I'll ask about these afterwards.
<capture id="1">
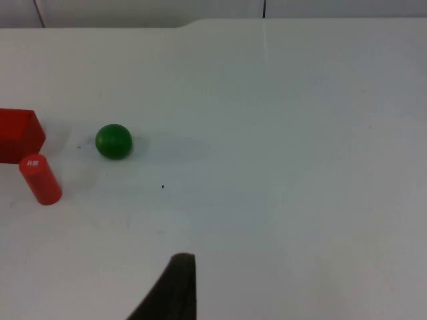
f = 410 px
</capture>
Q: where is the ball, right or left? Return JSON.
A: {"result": "left"}
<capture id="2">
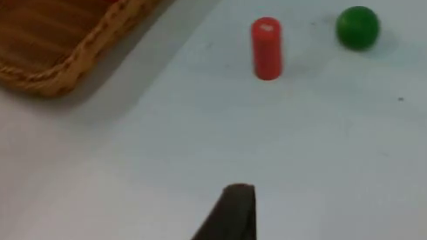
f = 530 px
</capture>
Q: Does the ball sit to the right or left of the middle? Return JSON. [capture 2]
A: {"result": "right"}
